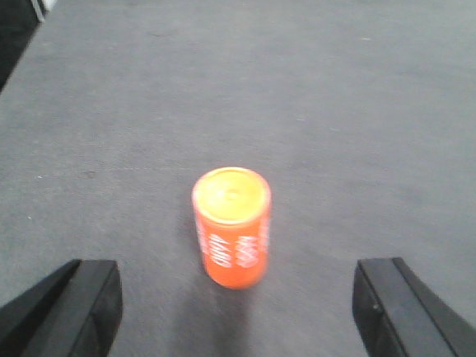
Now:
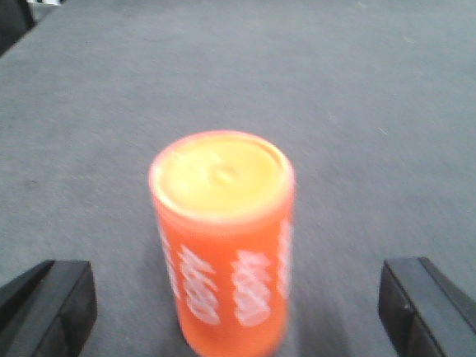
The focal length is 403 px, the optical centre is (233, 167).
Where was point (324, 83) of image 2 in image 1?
[296, 84]
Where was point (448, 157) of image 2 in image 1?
[378, 151]
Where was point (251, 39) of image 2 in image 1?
[239, 35]
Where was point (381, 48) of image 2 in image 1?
[343, 47]
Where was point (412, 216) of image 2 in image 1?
[347, 197]
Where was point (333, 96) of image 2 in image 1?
[303, 97]
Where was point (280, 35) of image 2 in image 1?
[262, 31]
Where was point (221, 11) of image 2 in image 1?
[212, 1]
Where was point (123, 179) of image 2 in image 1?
[154, 169]
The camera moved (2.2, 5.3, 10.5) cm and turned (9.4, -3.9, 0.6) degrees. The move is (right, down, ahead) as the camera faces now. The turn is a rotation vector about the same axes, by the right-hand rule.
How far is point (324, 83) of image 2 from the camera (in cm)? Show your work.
In image 1: (296, 84)
Lens distortion: small
With the camera's turn undone = (296, 84) rotated by (-9.4, 3.9, -0.6) degrees = (322, 150)
Parallax in y = 150 - 83 = 67 px
Pixels from centre = 150 - 167 = -17 px
Depth = (focal length · move down - pixels from centre · move ahead) / parallax = (403 · 5.3 - (-17) · 10.5) / 67 = (2135.9 - (-178.5)) / 67 = 2314.4 / 67 = 34.5 cm
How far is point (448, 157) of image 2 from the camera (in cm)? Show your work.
In image 1: (378, 151)
Lens distortion: small
With the camera's turn undone = (378, 151) rotated by (-9.4, 3.9, -0.6) degrees = (411, 216)
Parallax in y = 216 - 157 = 59 px
Pixels from centre = 216 - 167 = 49 px
Depth = (focal length · move down - pixels from centre · move ahead) / parallax = (403 · 5.3 - 49 · 10.5) / 59 = (2135.9 - 514.5) / 59 = 1621.4 / 59 = 27.5 cm
